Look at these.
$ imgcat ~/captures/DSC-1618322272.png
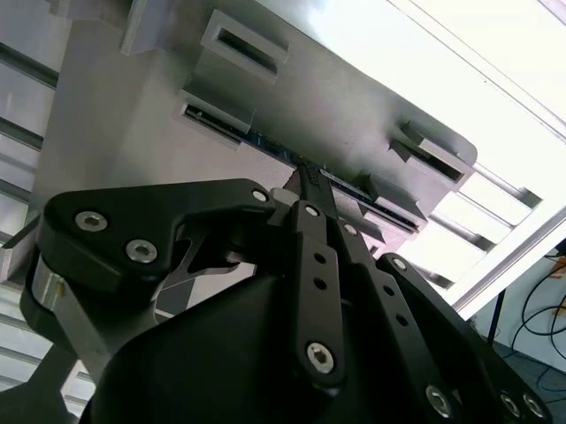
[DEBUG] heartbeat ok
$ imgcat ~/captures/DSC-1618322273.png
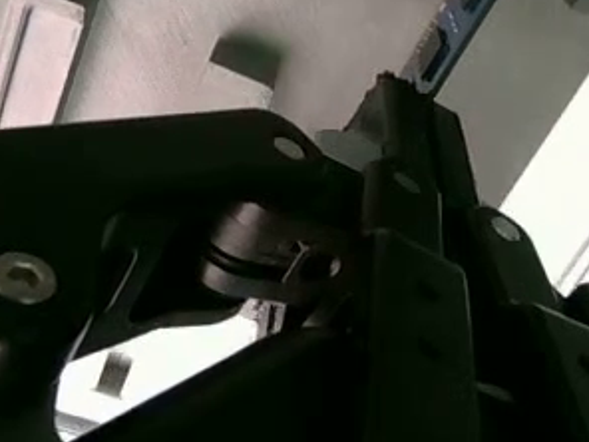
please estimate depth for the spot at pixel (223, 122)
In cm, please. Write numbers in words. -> Twelve centimetres
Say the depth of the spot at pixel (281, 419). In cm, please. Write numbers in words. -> Eight centimetres
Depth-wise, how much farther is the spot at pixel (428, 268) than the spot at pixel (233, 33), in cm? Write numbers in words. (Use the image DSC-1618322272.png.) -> Ten centimetres
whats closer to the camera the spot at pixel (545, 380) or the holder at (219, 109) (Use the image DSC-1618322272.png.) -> The holder at (219, 109)
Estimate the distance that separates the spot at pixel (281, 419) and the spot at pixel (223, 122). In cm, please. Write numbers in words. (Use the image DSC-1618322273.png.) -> Five centimetres
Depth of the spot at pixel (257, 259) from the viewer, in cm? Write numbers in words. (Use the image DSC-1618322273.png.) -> Twelve centimetres
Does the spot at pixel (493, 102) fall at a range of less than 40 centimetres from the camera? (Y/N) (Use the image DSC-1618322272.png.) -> Y
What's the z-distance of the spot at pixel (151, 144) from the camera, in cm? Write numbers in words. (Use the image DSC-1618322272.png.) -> Nineteen centimetres
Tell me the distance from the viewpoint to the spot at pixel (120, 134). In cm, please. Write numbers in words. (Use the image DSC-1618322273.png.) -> Ten centimetres
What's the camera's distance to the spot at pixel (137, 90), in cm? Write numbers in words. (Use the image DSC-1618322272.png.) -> Eighteen centimetres
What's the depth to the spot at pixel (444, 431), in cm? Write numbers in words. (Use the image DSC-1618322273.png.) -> Eight centimetres
